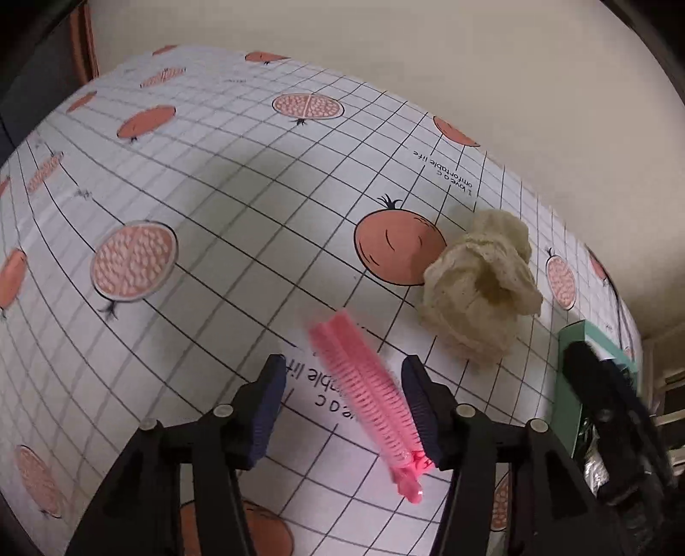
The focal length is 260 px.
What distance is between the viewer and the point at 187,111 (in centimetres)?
18.3

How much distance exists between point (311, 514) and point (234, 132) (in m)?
0.278

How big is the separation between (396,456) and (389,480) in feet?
0.060

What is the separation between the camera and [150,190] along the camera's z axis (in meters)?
0.146

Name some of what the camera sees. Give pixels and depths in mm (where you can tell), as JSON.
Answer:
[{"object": "grid-and-fruit tablecloth", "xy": [214, 191], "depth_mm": 156}, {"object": "teal box", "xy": [566, 419]}, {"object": "pink bristled hair roller", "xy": [373, 397], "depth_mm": 122}, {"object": "cream fluffy scrunchie", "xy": [475, 287], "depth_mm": 140}]

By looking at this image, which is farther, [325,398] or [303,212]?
[303,212]

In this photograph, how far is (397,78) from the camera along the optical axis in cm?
24.6

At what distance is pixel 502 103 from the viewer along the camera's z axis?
0.220 meters

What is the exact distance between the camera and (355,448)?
0.397 feet

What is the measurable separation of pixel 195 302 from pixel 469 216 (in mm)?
215

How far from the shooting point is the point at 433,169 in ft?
0.696

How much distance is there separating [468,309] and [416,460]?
0.090 meters

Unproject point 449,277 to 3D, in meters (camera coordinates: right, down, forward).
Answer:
(0.062, -0.010, 0.143)

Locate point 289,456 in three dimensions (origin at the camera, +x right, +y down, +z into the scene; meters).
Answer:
(-0.026, 0.082, 0.113)

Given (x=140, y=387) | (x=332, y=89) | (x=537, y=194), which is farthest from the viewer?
(x=537, y=194)

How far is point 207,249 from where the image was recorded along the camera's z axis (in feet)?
0.464

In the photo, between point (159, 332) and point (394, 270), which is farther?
point (394, 270)

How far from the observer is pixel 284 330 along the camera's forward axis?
0.445ft
